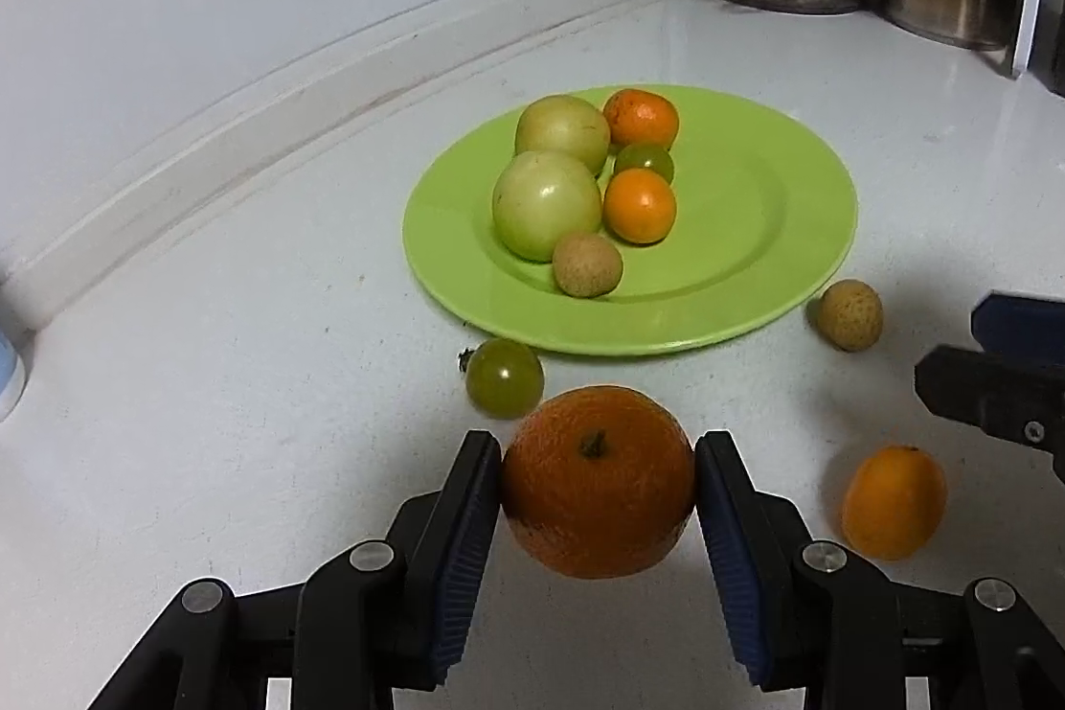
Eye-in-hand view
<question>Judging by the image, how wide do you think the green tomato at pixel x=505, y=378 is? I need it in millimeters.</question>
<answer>27mm</answer>
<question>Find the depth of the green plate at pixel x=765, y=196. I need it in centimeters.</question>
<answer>28.0cm</answer>
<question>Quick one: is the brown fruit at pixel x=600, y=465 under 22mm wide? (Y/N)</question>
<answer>N</answer>
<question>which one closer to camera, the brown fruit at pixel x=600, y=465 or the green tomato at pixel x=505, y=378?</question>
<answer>The brown fruit</answer>
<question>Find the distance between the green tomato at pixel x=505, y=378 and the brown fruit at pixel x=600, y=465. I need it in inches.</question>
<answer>3.9in</answer>
